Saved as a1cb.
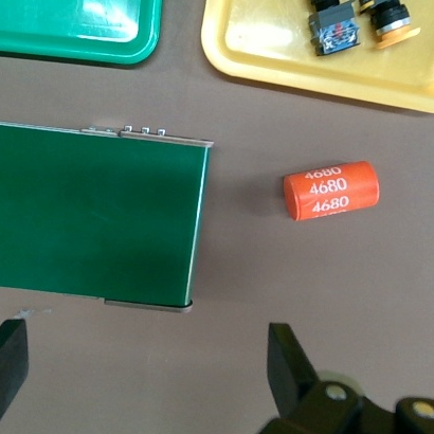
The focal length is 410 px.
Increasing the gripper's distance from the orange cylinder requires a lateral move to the left.
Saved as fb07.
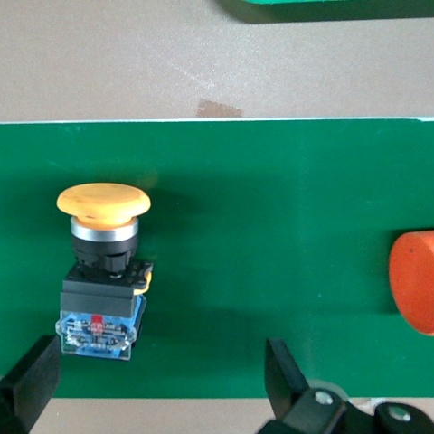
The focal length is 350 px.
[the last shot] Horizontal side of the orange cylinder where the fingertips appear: left
